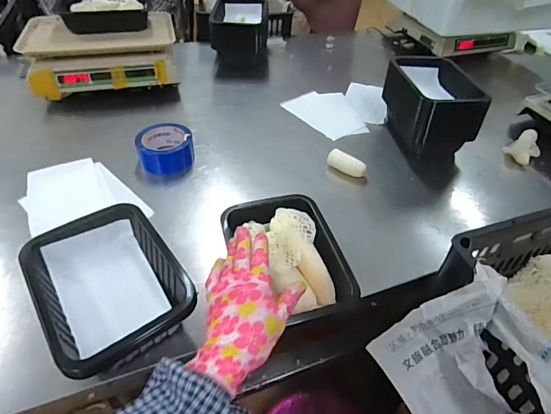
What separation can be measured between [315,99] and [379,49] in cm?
57.8

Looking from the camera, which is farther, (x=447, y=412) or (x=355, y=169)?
(x=355, y=169)

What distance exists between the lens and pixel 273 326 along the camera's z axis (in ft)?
1.354

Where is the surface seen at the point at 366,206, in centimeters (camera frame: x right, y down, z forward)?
(17.9, -0.2, 74.0)

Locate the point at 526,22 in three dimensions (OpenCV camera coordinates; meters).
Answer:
(0.771, -0.565, 1.080)

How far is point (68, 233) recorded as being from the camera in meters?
0.573

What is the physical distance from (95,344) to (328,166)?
1.662 ft

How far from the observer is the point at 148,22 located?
3.288 feet

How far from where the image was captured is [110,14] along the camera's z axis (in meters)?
0.961

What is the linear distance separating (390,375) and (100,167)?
0.623 metres

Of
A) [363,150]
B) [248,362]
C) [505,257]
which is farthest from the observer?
[363,150]

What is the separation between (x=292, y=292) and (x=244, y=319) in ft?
0.211

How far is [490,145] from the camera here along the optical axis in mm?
877

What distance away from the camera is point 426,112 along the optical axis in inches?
29.24

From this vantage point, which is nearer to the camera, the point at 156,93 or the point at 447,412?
the point at 447,412

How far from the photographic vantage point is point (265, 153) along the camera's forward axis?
0.831 metres

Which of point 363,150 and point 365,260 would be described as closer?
point 365,260

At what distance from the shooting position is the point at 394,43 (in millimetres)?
1321

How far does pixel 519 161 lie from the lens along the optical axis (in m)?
0.816

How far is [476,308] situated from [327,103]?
646 mm

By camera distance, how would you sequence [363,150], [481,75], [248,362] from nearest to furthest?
[248,362] → [363,150] → [481,75]

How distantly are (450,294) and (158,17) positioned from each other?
38.31 inches

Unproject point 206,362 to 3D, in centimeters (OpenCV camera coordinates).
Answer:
(-6.4, 14.8, 39.1)
